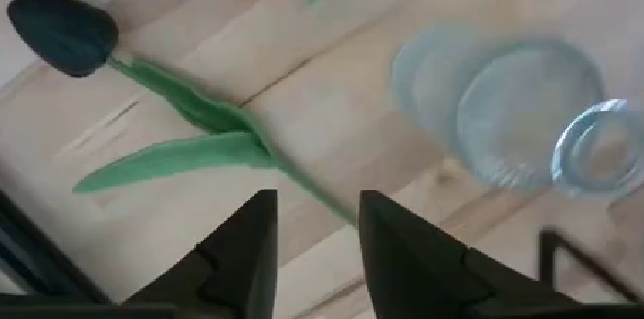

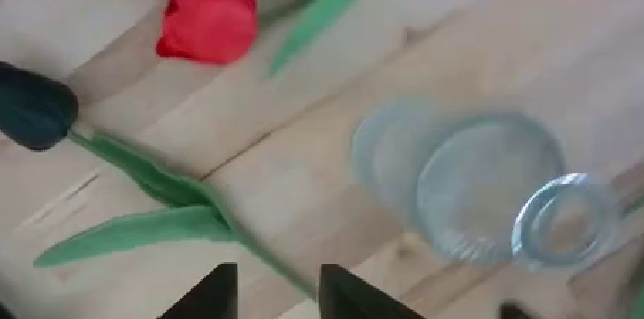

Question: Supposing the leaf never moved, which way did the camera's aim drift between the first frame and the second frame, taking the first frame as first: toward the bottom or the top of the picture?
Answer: the top

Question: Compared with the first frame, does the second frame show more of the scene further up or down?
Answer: up

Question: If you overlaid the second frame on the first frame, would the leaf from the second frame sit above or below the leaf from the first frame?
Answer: below

